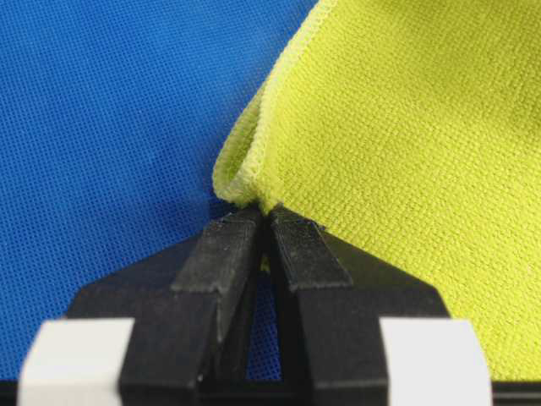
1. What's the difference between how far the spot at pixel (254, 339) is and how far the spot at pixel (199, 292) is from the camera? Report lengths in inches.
2.4 inches
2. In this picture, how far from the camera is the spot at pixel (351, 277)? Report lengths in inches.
3.8 inches
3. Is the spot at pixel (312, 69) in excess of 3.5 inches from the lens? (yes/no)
Yes
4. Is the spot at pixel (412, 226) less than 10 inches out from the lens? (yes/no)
Yes
